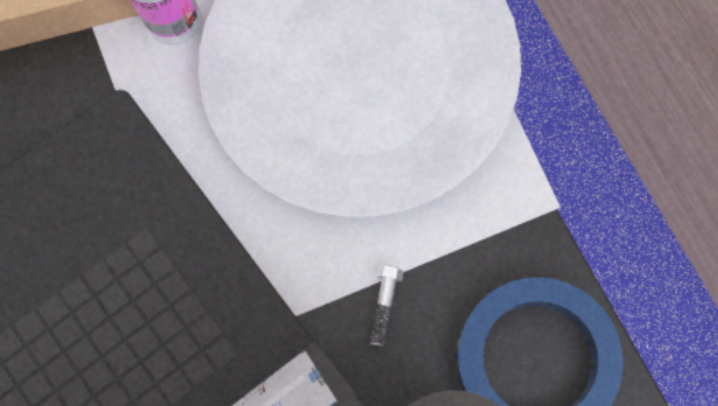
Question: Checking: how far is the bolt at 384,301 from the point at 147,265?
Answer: 16.8 cm

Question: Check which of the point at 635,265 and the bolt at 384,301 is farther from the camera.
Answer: The point at 635,265

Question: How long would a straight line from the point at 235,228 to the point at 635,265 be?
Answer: 81.3 cm

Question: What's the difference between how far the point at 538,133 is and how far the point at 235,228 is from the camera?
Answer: 70.7 cm

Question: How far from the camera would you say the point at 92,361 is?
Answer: 66.5 cm

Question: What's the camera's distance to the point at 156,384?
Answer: 66.1 cm

